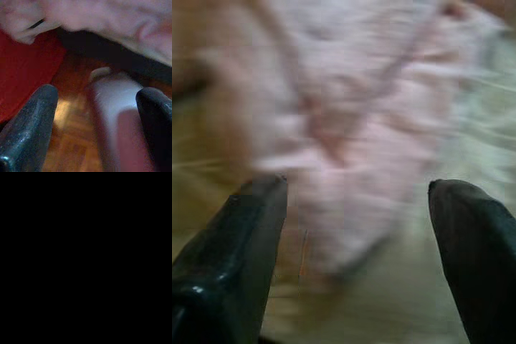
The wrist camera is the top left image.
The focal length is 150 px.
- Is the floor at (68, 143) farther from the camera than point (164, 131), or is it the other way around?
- the floor at (68, 143)
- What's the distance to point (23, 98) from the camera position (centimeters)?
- around 40.8 cm
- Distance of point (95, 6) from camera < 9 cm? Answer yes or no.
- no
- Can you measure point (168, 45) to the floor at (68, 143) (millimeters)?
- around 493 mm
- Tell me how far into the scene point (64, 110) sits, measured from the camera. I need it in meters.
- around 0.550 m
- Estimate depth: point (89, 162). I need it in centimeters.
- around 53.9 cm
